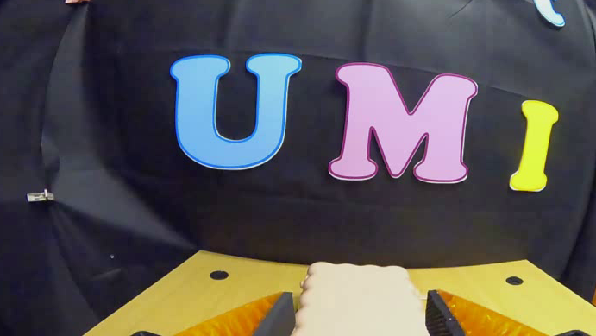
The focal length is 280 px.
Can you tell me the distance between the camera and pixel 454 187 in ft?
2.035

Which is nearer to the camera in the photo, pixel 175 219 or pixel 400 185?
pixel 400 185

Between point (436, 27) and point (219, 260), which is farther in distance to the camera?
point (219, 260)

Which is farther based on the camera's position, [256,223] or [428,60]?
[256,223]

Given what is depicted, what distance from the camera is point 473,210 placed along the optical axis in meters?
0.621

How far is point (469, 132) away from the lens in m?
0.593

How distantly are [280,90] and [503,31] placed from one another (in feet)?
2.128

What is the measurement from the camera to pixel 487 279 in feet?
1.851

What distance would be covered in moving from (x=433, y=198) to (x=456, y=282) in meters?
0.274

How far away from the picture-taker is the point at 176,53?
0.668 m

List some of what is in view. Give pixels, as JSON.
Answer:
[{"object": "small pale pink suitcase", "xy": [360, 326]}]

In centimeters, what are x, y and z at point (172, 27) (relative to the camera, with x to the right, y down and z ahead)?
(-40.2, -46.1, 66.9)

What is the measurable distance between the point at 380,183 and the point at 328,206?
151mm

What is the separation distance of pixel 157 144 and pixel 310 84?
0.457 metres

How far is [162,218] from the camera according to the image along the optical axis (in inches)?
30.05

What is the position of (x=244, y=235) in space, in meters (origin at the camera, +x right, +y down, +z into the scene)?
(-0.157, 0.212, 0.755)

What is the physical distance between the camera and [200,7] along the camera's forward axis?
0.658 m

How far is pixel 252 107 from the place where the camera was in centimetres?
65.4
